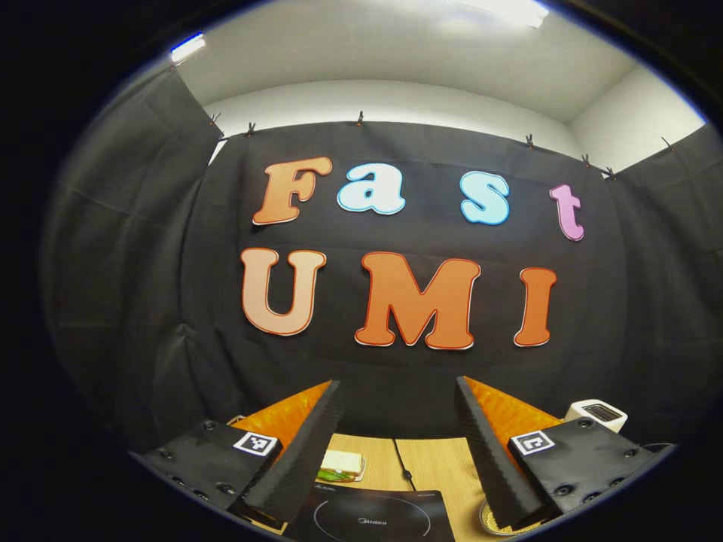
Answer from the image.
farthest of pixel [282, 424] and pixel [534, 311]:
Pixel [534, 311].
nearer to lens (pixel [432, 452] / pixel [545, 209]):
Pixel [432, 452].
depth at pixel [410, 229]:
68.0 centimeters.
3D dist pixel [410, 229] to pixel [545, 209]:
50.0 centimeters.
depth of pixel [427, 157]:
73.8 centimeters.
